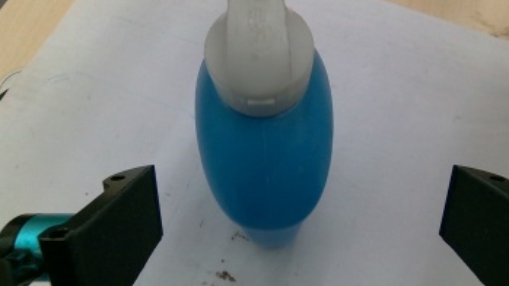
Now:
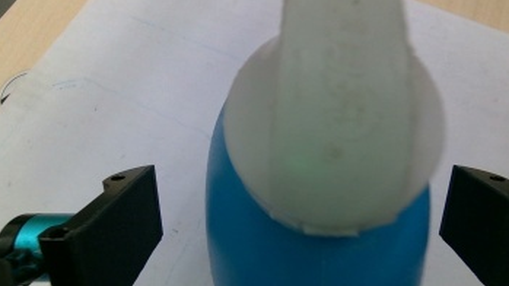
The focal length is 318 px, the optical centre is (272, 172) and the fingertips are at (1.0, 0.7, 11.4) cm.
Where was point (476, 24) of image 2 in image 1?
[409, 10]
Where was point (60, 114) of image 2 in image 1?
[57, 103]
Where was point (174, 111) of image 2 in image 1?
[158, 95]
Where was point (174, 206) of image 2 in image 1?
[164, 173]
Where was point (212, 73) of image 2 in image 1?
[189, 61]
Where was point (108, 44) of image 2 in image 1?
[95, 41]
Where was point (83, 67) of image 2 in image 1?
[74, 62]
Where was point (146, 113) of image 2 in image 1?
[134, 98]
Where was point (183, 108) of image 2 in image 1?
[166, 92]
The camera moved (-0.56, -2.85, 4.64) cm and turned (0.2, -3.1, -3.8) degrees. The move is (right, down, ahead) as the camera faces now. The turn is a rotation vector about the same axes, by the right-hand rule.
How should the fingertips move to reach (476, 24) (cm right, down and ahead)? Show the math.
Same point in image 1: (409, 10)
Lens distortion: small
Corrected for the turn = (409, 10) rotated by (-0.2, 3.1, 3.8) degrees = (440, 17)
Parallax in x = 440 − 476 = -36 px
Pixels from centre = 440 − 272 = 168 px
Depth = (focal length × move right − pixels from centre × move ahead) ÷ parallax = (318 × (-0.56) − 168 × 4.64) ÷ (-36) = (-178.08 − 779.52) ÷ (-36) = -957.6 ÷ (-36) = 26.6 cm
Right of the camera ≈ 17.2 cm
Down from the camera ≈ -12.6 cm
Offset = (right, down, depth) − fingertips = (17.2, -12.6, 26.6) − (1.0, 0.7, 11.4) = (16.2, -13.3, 15.2) cm
If I closed now, would that point be between the fingertips? no
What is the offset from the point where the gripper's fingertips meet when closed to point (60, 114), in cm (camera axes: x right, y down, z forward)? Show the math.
Same point in image 1: (57, 103)
Lens distortion: small
Corrected for the turn = (57, 103) rotated by (-0.2, 3.1, 3.8) degrees = (86, 93)
Parallax in x = 86 − 60 = 26 px
Pixels from centre = 86 − 272 = -186 px
Depth = (focal length × move right − pixels from centre × move ahead) ÷ parallax = (318 × (-0.56) − (-186) × 4.64) ÷ 26 = (-178.08 − (-863.04)) ÷ 26 = 684.96 ÷ 26 = 26.3 cm
Right of the camera ≈ -17.8 cm
Down from the camera ≈ -4.8 cm
Offset = (right, down, depth) − fingertips = (-17.8, -4.8, 26.3) − (1.0, 0.7, 11.4) = (-18.8, -5.5, 14.9) cm
If I closed now, would that point be between the fingertips? no
